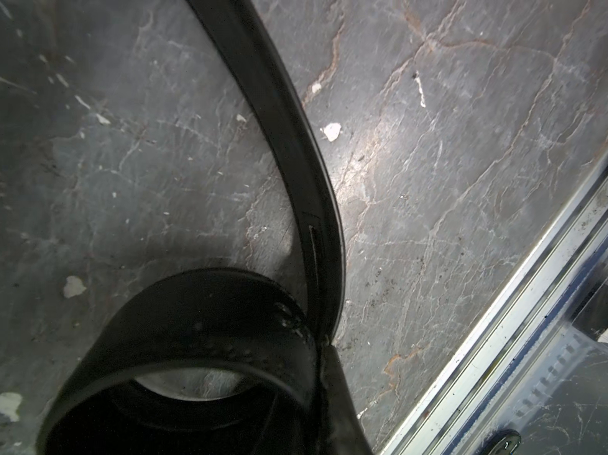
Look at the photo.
The strap @ (229,18): how do the jaws need to move on all three axes to get there? Give it in meters. Leave out the unit. Count right and down and forward as positive.
Answer:
[-0.027, -0.106, 0.039]
